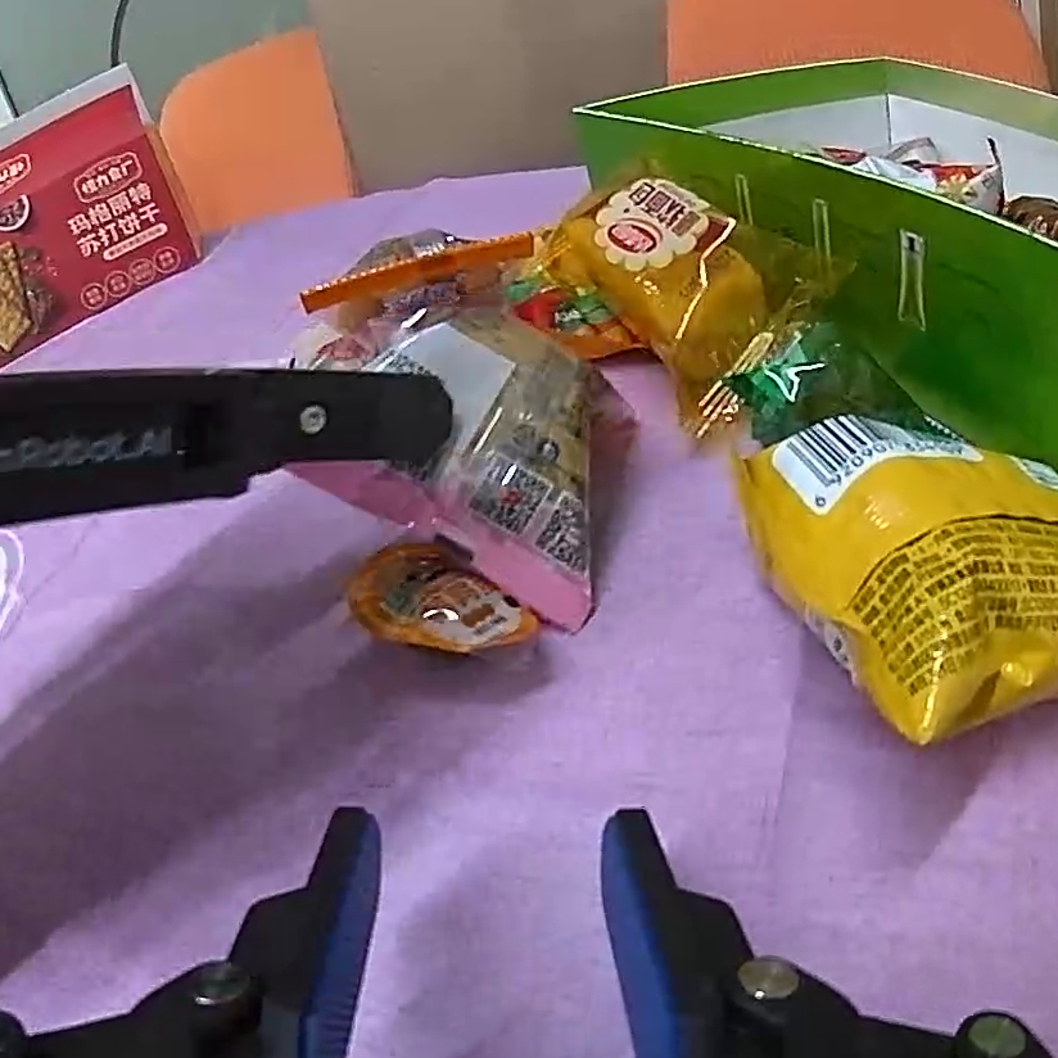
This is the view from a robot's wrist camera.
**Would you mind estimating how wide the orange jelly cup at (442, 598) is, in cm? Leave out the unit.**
2.1

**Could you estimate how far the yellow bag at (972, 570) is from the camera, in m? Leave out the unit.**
0.108

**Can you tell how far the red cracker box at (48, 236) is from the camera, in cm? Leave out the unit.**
43.8

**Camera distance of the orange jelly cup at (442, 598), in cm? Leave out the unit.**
17.3

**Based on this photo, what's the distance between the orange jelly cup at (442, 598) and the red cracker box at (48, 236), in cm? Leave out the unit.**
47.8

